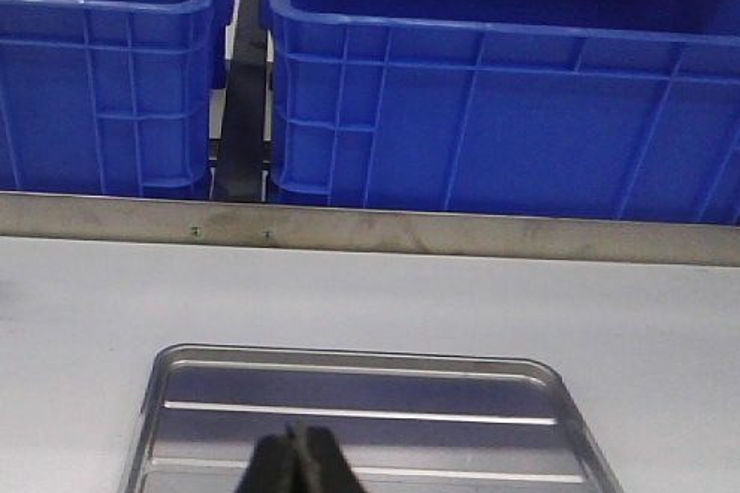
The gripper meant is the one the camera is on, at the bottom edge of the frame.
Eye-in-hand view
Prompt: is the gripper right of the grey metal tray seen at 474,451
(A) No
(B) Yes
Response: A

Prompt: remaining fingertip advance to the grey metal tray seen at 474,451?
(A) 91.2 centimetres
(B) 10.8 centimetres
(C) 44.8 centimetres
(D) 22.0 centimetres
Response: D

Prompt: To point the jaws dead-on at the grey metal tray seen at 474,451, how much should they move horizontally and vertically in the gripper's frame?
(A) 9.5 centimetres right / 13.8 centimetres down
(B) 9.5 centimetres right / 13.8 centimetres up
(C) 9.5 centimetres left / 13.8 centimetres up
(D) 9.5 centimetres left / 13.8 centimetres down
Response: A

